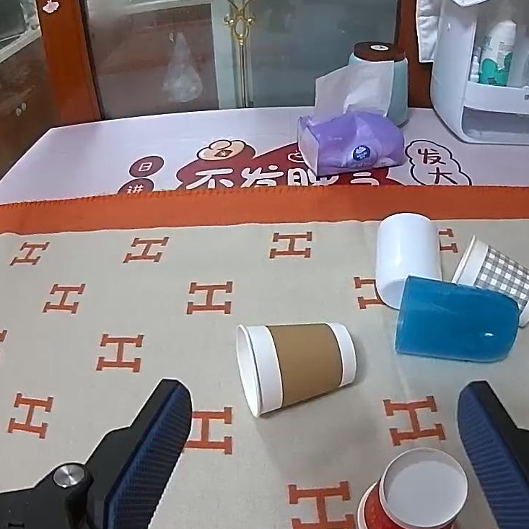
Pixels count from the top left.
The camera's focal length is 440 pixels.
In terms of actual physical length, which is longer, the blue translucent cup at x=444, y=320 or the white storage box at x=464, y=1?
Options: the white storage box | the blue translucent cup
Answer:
the white storage box
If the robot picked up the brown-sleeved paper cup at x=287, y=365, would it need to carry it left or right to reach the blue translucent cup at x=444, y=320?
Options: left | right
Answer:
right
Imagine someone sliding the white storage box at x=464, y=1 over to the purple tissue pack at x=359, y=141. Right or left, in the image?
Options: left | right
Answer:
left
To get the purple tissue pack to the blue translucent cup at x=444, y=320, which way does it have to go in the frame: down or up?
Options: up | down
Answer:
down
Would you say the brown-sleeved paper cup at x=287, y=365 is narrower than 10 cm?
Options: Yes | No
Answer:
Yes
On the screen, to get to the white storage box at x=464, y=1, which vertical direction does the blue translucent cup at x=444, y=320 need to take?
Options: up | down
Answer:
up
